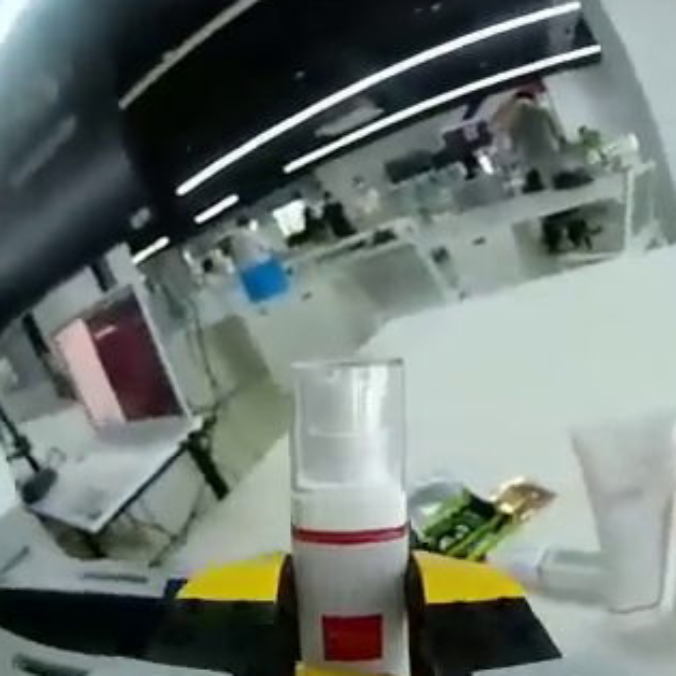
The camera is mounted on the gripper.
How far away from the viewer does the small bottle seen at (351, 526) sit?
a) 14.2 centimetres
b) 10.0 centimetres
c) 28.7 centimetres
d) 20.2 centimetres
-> b
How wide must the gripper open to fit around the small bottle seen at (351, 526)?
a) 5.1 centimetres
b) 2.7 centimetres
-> b
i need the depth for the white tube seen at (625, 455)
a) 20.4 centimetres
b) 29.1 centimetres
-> a
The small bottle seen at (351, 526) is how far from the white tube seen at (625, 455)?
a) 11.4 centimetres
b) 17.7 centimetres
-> b
